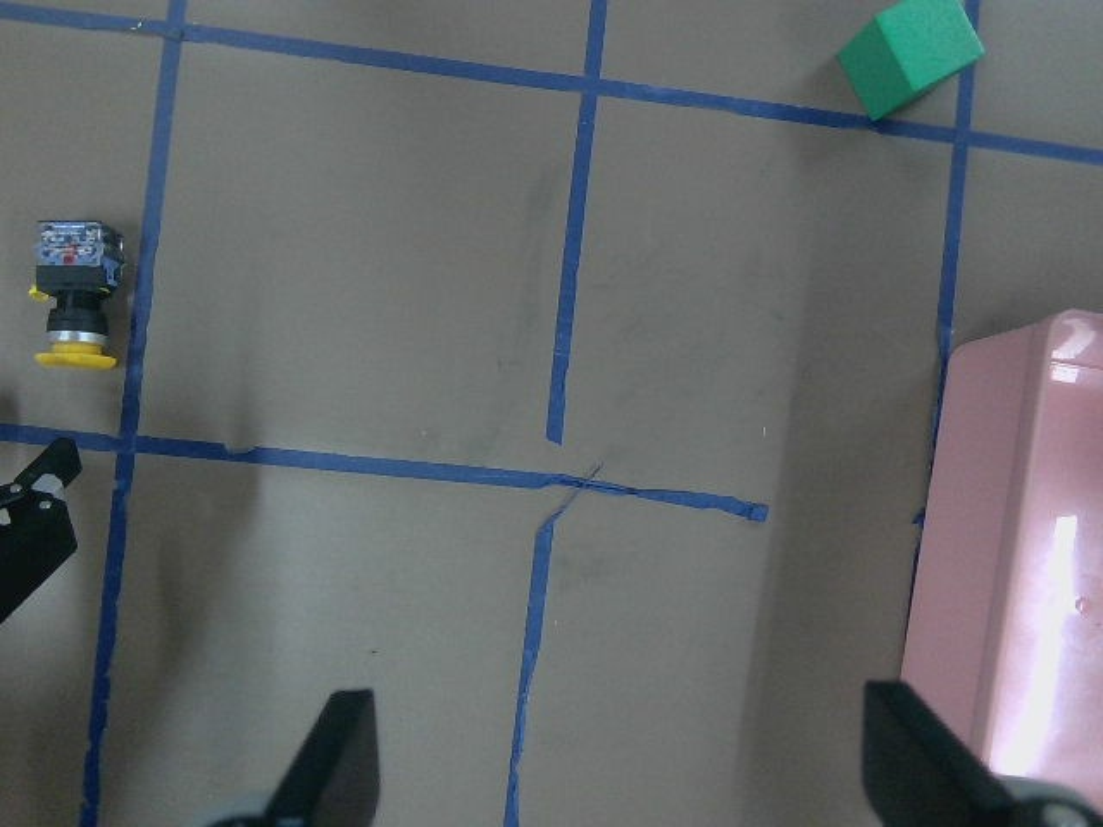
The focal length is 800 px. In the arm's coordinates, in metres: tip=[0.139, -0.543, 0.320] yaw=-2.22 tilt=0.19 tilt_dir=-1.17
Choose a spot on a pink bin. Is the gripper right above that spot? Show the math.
Pink bin: pixel (1005, 628)
Where the gripper would land: (528, 538)
Gap right in the picture: about 0.236 m
Gap up in the picture: about -0.042 m
Picture right, in the arm's axes = (cos(yaw), sin(yaw)) = (cos(-2.22), sin(-2.22)) = (-0.605, -0.797)
Picture up, in the arm's axes = (-sin(yaw), cos(yaw)) = (0.797, -0.605)
Move = gap right * picture right + gap up * picture up = 0.236 * (-0.605, -0.797) + (-0.042) * (0.797, -0.605) = (-0.176, -0.163) m
New position = tip + move = (0.139, -0.543) + (-0.176, -0.163) = (-0.037, -0.706) m
Distance to move = sqrt((-0.176)^2 + (-0.163)^2) = 0.240 m
Lined up (within 0.02 m)? 0.240 >= 0.02, so no
